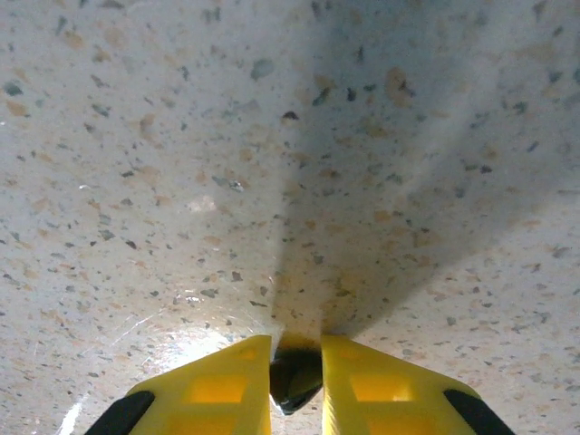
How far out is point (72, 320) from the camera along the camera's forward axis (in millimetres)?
101

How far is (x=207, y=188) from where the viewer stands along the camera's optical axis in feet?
0.217

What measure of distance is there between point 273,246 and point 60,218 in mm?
47

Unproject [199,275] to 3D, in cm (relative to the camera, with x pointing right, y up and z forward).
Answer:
(-2.1, -1.2, 8.2)

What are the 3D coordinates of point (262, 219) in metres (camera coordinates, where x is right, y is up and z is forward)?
(-0.006, 0.000, 0.069)

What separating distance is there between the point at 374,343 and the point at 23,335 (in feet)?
0.354

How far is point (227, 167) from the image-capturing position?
2.47 inches

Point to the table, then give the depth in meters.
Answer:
[181,136], 0.060 meters

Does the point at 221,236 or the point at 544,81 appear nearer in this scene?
the point at 544,81

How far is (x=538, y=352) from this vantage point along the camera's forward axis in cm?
8.5

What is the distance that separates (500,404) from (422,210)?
0.251 ft

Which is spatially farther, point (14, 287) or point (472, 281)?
point (14, 287)

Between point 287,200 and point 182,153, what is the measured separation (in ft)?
0.067

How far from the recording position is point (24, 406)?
14.8 cm

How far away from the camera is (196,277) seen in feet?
0.271

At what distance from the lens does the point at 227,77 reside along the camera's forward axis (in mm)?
53

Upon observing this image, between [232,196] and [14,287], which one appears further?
[14,287]

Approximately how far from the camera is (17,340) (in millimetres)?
113
